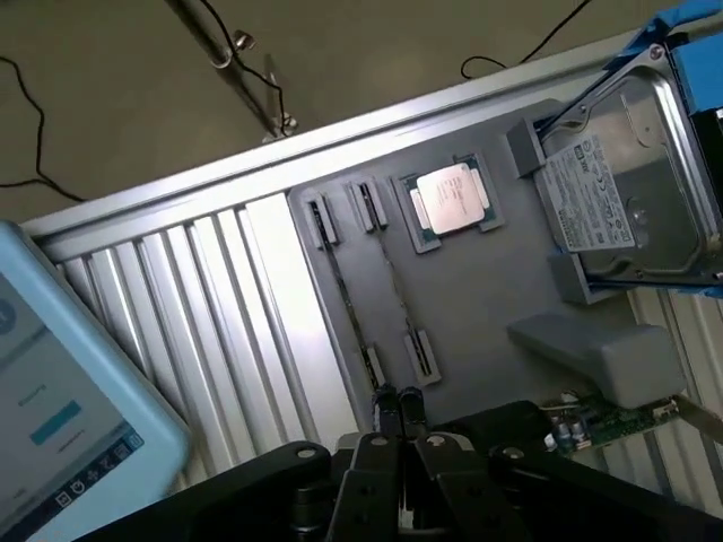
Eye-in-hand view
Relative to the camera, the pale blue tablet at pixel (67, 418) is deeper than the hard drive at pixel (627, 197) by 8 cm.
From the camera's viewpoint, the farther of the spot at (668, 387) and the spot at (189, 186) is the spot at (189, 186).
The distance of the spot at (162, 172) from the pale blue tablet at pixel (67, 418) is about 103 cm.
